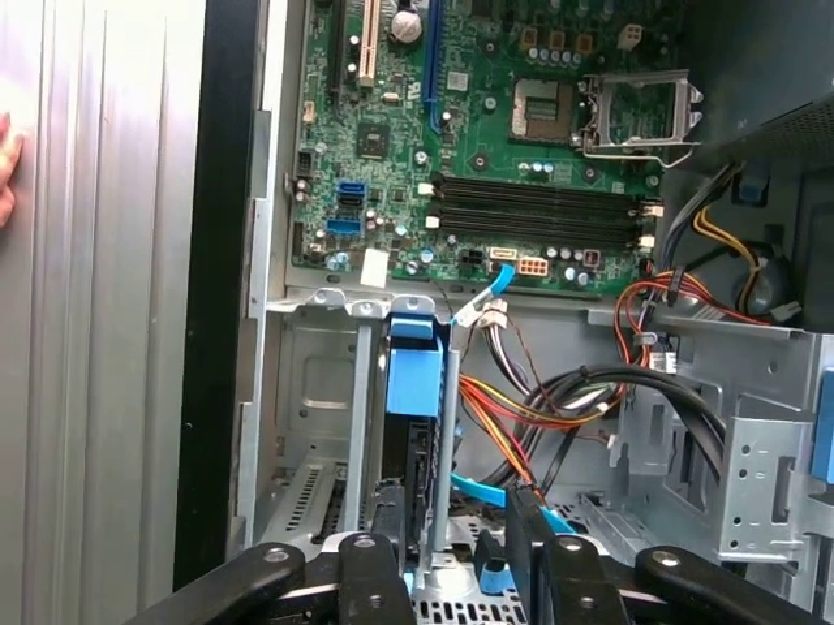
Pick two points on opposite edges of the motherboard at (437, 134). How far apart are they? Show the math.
Physical span ≈ 23.8 cm
Edges: (299, 125), (667, 151)
Span in pixels = √((667 − 299)² + (151 − 125)²) = 369 px
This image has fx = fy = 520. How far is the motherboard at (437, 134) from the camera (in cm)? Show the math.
Distance from the camera = focal length × physical span / span in pixels = 520 × 23.8 / 369 = 33.5 cm
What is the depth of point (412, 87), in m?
0.34
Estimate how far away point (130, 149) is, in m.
0.35
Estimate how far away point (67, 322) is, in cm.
35.0
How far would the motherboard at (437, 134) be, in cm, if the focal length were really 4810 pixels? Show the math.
Distance from the camera = focal length × physical span / span in pixels = 4810 × 23.8 / 369 = 310.2 cm
